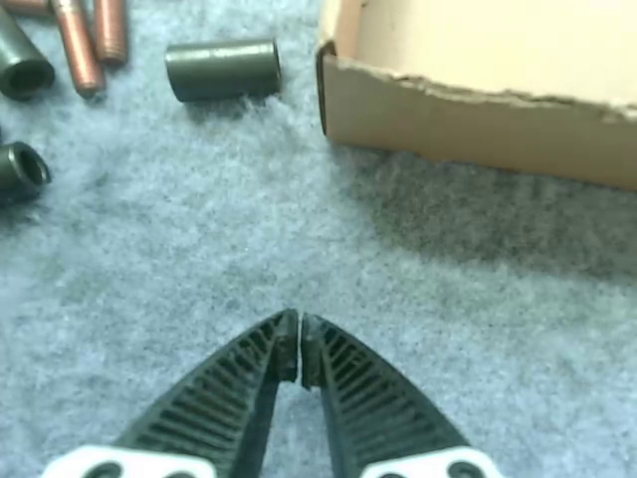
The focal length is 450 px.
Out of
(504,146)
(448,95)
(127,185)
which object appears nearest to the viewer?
(448,95)

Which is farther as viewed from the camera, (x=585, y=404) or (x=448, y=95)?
(x=585, y=404)

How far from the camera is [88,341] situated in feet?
0.451

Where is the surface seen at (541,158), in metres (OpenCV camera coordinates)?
(0.061, -0.023, 0.129)

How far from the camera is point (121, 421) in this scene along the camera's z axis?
134mm

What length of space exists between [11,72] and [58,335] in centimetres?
8.2

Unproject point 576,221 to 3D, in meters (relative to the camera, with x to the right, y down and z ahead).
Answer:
(0.078, -0.006, 0.141)

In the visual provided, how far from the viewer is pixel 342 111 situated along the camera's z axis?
4.72 inches

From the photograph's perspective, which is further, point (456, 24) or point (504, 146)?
point (456, 24)

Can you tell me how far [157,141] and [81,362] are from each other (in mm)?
73

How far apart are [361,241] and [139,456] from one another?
88 millimetres

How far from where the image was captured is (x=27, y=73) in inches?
5.59

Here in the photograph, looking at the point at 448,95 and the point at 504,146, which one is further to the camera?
the point at 504,146

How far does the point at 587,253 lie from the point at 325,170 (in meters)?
0.086

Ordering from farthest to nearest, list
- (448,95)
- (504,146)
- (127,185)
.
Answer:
(127,185) > (504,146) > (448,95)

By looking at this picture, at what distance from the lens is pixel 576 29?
151mm

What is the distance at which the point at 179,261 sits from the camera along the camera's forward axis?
5.55 inches

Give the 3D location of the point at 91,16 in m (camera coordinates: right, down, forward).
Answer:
(-0.082, -0.077, 0.154)

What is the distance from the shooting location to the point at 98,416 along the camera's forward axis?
13.4cm

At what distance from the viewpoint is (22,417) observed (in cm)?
13.4

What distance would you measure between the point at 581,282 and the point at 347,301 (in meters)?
0.072

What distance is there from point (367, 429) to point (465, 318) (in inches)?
2.53

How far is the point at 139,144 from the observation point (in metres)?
0.147
